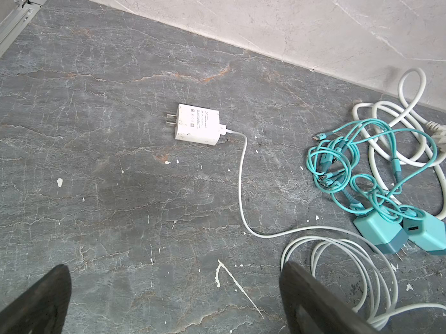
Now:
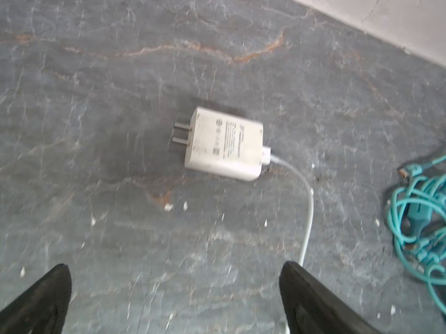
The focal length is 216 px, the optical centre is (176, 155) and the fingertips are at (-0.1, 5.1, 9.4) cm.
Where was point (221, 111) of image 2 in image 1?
[194, 109]
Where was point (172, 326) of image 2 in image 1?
[176, 227]
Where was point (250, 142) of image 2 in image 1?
[212, 120]
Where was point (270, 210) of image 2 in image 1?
[231, 162]
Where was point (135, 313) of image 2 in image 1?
[152, 220]
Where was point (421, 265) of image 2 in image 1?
[329, 187]
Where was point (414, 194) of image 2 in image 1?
[321, 149]
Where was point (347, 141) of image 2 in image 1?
[277, 122]
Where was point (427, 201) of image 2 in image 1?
[329, 151]
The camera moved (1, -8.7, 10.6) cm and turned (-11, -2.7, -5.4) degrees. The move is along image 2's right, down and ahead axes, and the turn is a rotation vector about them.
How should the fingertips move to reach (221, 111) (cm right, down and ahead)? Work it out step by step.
In image 1: (194, 109)
Lens distortion: small
Corrected for the turn = (194, 109) rotated by (11, 2.7, 5.4) degrees = (212, 65)
Parallax in y = 65 − 111 = -46 px
Pixels from centre = 65 − 155 = -90 px
Depth = (focal length × move down − pixels from centre × move ahead) / parallax = (216 × (-8.7) − (-90) × 10.6) / (-46) = (-1879.2 − (-954)) / (-46) = -925.2 / (-46) = 20.1 cm
Right of the camera ≈ 4.1 cm
Down from the camera ≈ -3.8 cm
From the fingertips = (right, down, depth) − fingertips = (4.1, -3.8, 20.1) − (-0.1, 5.1, 9.4) = (4.2, -8.9, 10.7) cm
Would closing now pinch that exact spot? no
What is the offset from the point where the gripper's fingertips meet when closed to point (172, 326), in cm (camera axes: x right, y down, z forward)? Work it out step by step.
In image 1: (176, 227)
Lens distortion: small
Corrected for the turn = (176, 227) rotated by (11, 2.7, 5.4) degrees = (181, 183)
Parallax in y = 183 − 326 = -143 px
Pixels from centre = 183 − 155 = 28 px
Depth = (focal length × move down − pixels from centre × move ahead) / parallax = (216 × (-8.7) − 28 × 10.6) / (-143) = (-1879.2 − 296.8) / (-143) = -2176 / (-143) = 15.2 cm
Right of the camera ≈ -0.3 cm
Down from the camera ≈ 11.3 cm
From the fingertips = (right, down, depth) − fingertips = (-0.3, 11.3, 15.2) − (-0.1, 5.1, 9.4) = (-0.2, 6.2, 5.8) cm
Would closing now pinch that exact spot? no
